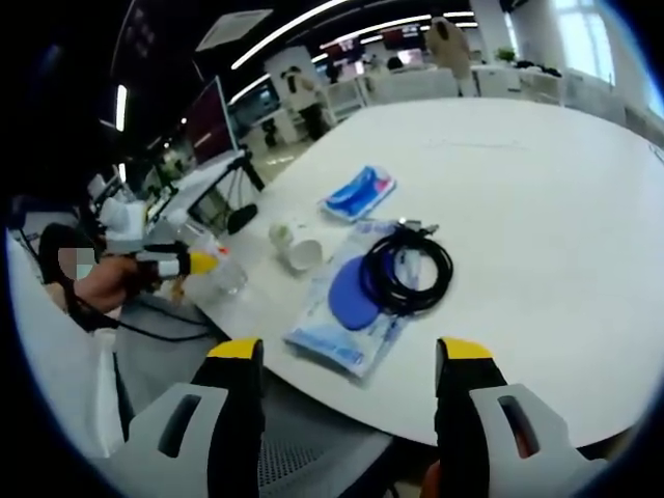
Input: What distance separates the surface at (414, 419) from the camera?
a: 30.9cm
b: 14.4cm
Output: b
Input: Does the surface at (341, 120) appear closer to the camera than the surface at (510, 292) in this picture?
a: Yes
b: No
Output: b
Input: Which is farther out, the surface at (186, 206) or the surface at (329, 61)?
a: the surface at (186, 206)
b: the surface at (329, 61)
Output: b
